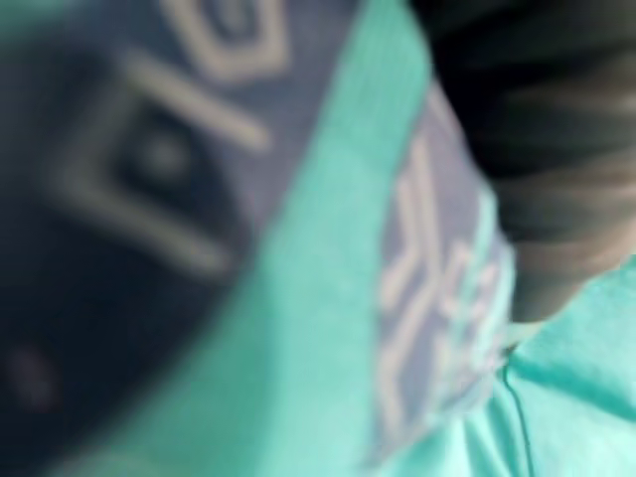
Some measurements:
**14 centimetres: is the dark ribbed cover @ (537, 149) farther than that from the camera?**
no

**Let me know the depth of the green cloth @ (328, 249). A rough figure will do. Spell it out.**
five centimetres

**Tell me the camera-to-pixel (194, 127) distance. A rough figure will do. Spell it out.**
four centimetres

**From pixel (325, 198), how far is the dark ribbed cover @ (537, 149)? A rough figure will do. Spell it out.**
five centimetres

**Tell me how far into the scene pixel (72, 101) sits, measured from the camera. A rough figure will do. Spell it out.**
three centimetres

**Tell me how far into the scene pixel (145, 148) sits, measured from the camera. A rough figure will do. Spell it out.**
four centimetres

